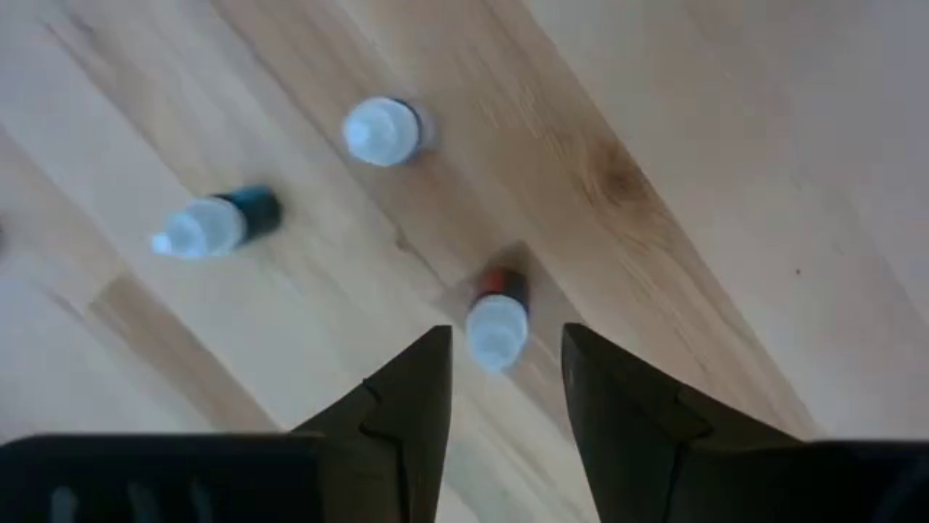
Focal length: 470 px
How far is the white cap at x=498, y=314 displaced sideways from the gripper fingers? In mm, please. Left 2 mm.
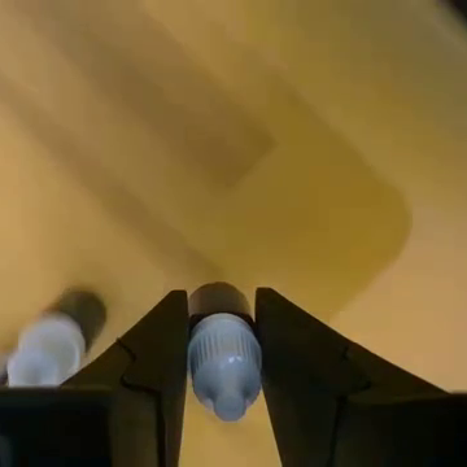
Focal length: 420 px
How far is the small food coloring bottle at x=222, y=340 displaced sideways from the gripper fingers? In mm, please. Left 3 mm.
